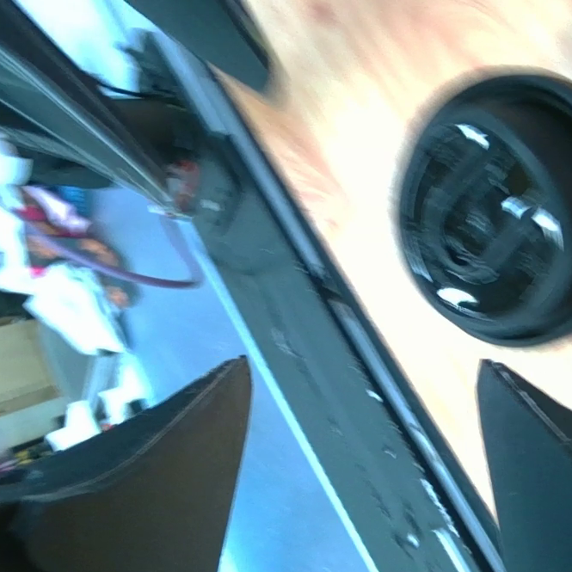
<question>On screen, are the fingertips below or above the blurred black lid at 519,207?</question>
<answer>In the image, the fingertips are below the blurred black lid at 519,207.</answer>
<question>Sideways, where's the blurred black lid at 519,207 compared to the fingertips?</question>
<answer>Close to 4 cm right.</answer>
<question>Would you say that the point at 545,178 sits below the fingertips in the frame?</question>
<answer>No.</answer>
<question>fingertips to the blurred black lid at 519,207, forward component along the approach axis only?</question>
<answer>Something like 4 cm.</answer>
